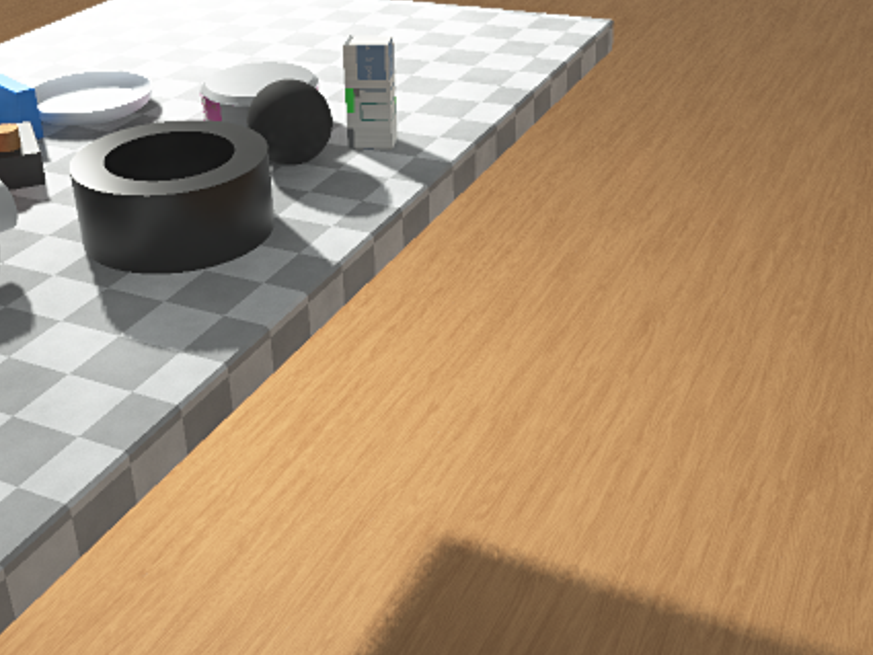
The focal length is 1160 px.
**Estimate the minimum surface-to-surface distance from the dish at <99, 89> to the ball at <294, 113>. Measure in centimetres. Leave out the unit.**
13

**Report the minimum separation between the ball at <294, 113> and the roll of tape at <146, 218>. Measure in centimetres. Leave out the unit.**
3

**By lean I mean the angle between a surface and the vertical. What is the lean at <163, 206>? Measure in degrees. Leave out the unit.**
2

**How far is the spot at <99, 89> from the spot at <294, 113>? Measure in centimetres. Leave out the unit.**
25

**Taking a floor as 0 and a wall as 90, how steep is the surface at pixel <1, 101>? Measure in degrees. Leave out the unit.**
90

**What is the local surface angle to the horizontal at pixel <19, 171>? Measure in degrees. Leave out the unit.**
90

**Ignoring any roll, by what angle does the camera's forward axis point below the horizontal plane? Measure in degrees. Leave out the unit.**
31

